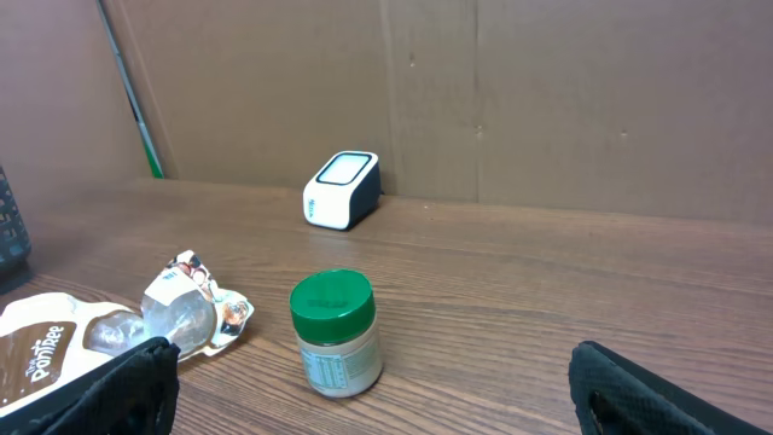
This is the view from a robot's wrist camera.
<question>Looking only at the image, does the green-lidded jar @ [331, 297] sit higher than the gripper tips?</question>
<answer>Yes</answer>
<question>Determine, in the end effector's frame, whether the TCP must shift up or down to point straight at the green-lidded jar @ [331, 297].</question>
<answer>Down</answer>
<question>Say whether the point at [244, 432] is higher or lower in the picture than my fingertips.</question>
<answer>Lower</answer>
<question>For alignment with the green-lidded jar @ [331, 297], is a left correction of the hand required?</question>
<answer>Yes</answer>
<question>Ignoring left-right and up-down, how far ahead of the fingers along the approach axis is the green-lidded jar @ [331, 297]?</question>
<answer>Approximately 17.9 centimetres</answer>
